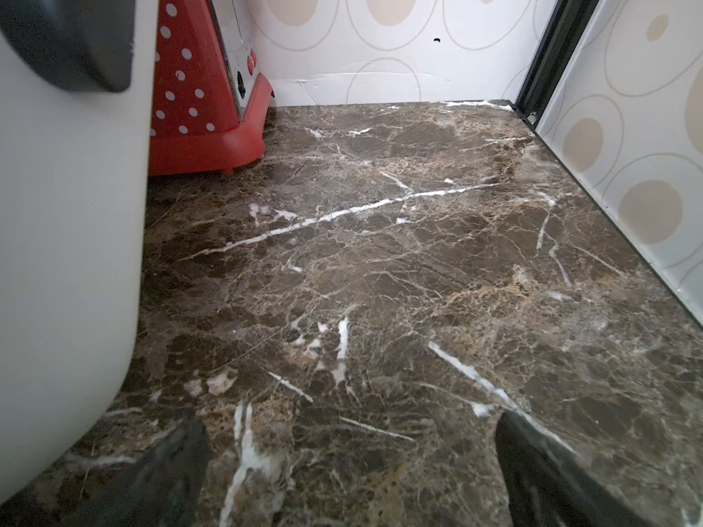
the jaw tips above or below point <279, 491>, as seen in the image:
above
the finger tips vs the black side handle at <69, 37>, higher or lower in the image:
lower
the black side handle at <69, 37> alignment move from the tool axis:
left by 6.3 centimetres; up by 10.0 centimetres
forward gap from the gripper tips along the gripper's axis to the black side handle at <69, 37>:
1.6 centimetres
